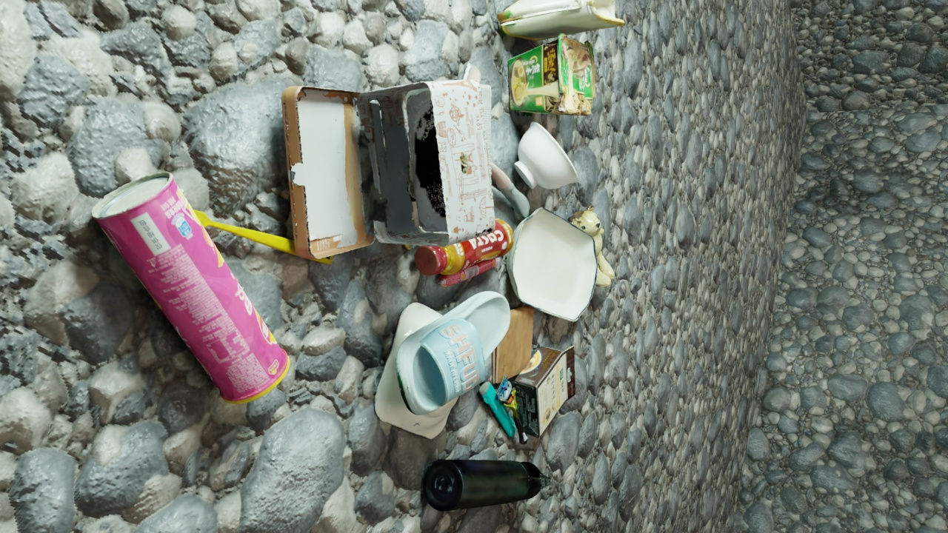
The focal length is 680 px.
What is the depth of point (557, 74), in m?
1.002
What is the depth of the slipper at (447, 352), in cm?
87.9
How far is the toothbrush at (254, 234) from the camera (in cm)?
68.6
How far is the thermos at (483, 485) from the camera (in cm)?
100.8
